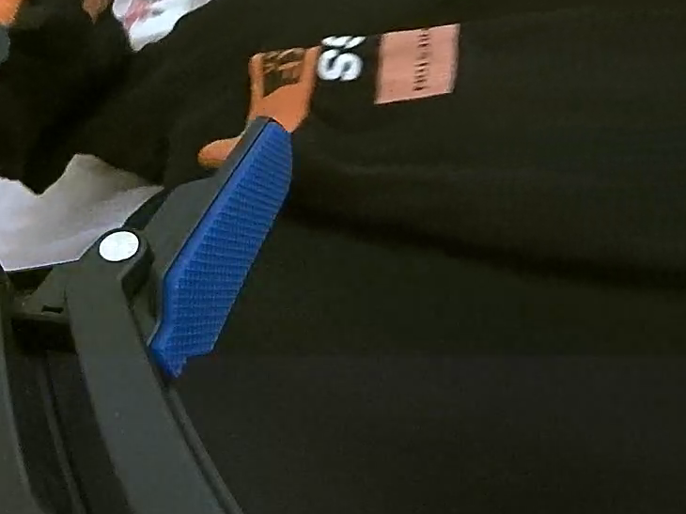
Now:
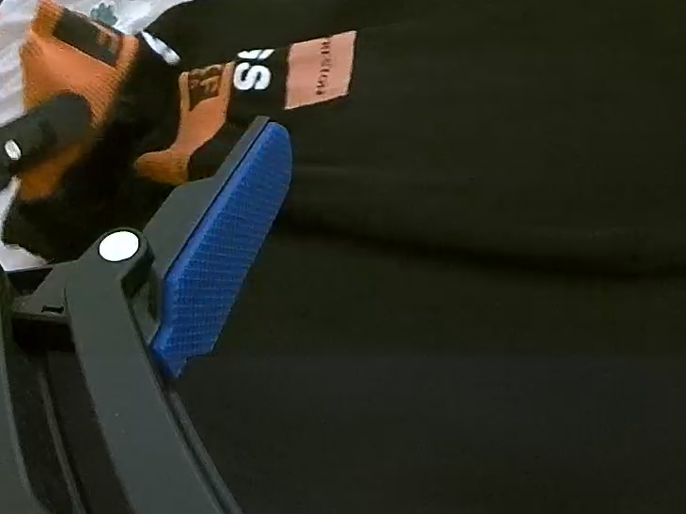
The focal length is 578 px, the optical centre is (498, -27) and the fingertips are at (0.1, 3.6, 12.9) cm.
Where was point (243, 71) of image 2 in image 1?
[330, 59]
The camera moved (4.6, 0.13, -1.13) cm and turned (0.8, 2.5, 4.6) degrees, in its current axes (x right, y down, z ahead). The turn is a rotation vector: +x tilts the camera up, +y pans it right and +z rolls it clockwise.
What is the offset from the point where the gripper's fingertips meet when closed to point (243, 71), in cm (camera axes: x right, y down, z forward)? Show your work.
Same point in image 1: (330, 59)
Lens distortion: too large to triangulate
Depth ≈ 30.2 cm
Right of the camera ≈ -14.5 cm
Down from the camera ≈ 5.6 cm
Offset = (right, down, depth) - fingertips = (-14.5, 5.6, 30.2) - (0.1, 3.6, 12.9) = (-14.6, 2.0, 17.3) cm
If I closed now, would that point be between the fingertips? no
